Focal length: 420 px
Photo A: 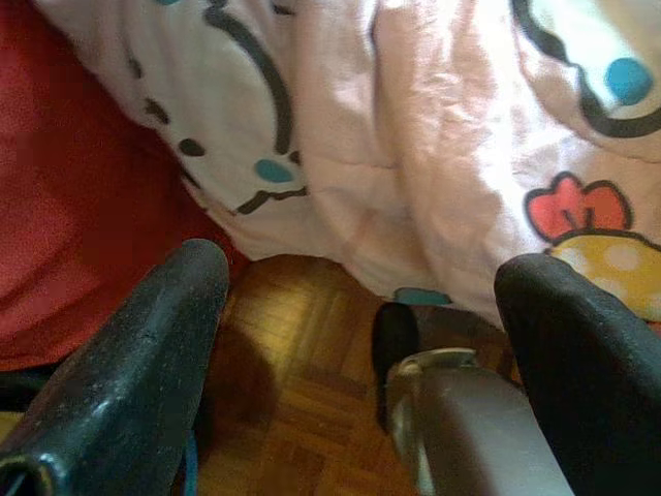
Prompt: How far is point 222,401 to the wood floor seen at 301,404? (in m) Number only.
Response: 0.123

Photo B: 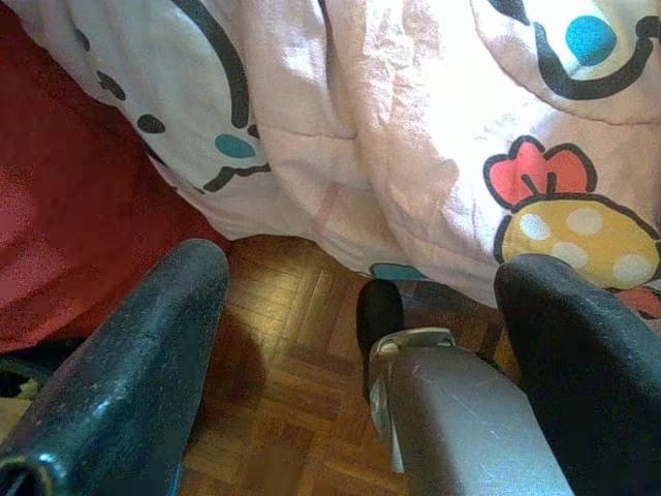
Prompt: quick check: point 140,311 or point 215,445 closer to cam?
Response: point 140,311

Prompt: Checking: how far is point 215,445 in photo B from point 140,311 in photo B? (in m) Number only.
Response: 0.677

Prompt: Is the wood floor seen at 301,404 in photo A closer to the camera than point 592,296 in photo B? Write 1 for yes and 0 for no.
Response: 0

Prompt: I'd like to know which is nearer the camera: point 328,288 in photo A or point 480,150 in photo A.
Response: point 480,150 in photo A

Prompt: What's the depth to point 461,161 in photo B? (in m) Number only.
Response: 0.204

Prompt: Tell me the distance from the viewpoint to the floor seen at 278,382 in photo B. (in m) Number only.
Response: 0.648

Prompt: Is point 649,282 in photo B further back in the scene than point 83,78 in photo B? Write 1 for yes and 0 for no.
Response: 0

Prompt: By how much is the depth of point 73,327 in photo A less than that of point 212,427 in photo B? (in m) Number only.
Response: 0.274

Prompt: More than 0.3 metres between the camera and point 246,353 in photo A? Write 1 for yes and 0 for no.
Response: 1

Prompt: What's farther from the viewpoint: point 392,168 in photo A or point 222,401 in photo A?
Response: point 222,401 in photo A

